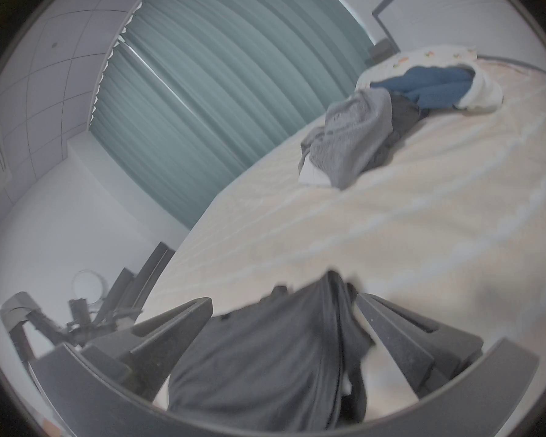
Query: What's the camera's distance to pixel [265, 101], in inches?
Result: roughly 48.3 inches
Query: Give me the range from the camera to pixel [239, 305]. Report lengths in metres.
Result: roughly 0.226 metres
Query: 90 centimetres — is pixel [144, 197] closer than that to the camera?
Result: no
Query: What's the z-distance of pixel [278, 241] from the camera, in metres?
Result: roughly 0.272 metres
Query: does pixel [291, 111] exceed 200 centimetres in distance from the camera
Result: no
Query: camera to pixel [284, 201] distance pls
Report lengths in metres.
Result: roughly 0.358 metres
